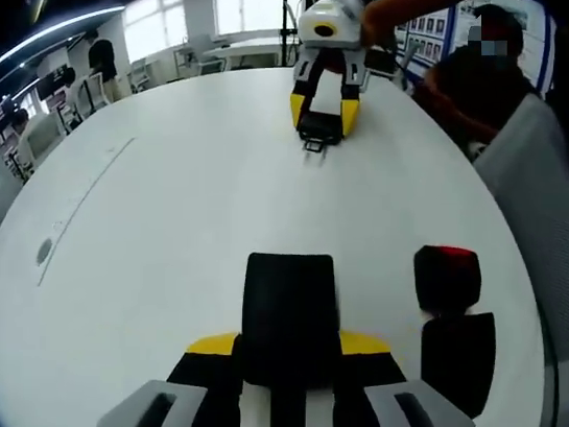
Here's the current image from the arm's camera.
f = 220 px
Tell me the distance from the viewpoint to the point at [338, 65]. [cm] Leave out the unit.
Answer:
27.0
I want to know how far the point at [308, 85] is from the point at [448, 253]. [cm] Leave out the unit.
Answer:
25.2
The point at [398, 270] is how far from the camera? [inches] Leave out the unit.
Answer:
5.9
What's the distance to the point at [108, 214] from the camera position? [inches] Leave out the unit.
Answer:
7.9
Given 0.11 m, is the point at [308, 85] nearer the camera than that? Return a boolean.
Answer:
false
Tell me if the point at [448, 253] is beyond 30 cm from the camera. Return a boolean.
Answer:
false
